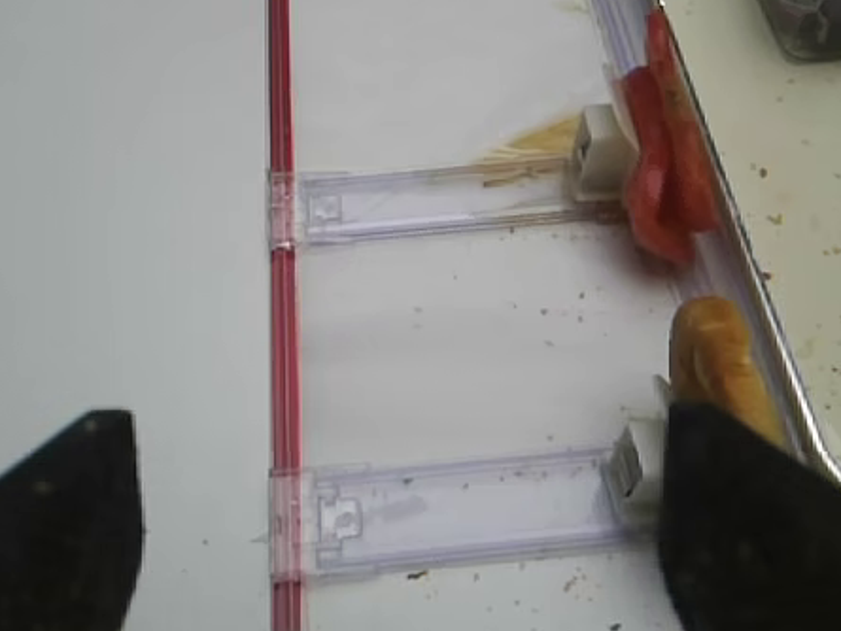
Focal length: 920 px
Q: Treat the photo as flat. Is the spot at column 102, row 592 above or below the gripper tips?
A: Below
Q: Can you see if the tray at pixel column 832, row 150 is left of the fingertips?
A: No
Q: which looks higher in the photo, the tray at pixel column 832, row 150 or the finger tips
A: The tray at pixel column 832, row 150
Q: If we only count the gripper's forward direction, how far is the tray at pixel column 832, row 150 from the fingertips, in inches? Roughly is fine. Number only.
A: 12
